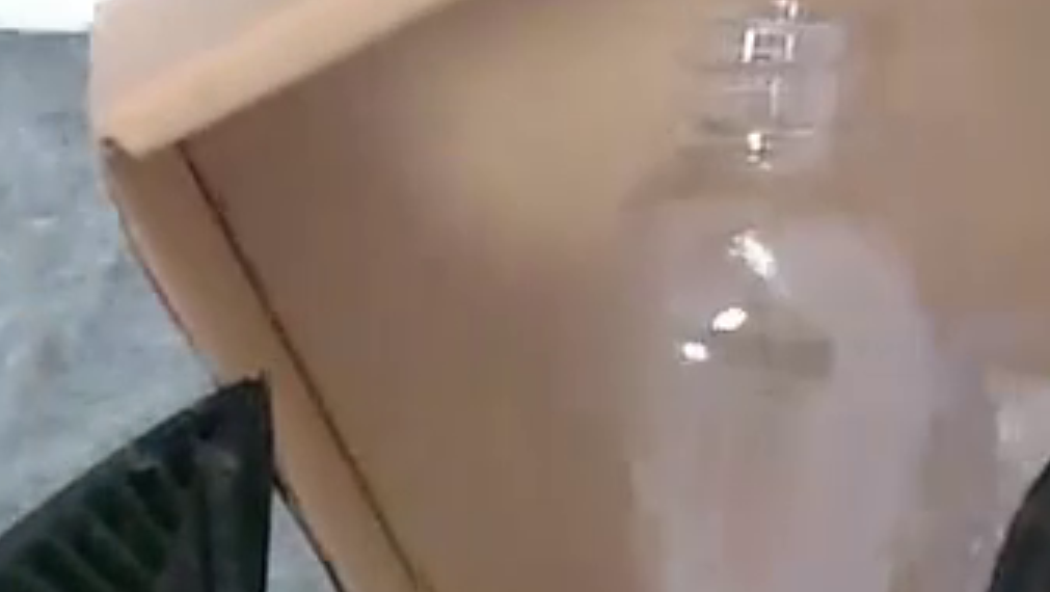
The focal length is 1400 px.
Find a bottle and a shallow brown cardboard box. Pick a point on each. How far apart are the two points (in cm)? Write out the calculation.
Bottle: pixel (752, 475), depth ≈ 20.4 cm
Shallow brown cardboard box: pixel (384, 210), depth ≈ 18.8 cm
Difference in the image plane ≈ 6.6 cm
Depth difference = 20.4 − 18.8 = 1.6 cm
Total distance = √(difference in the image plane² + depth difference²) = √(6.6² + 1.6²) = 6.8 cm
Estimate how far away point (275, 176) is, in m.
0.185
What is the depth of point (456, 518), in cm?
20.3
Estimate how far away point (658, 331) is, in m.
0.197
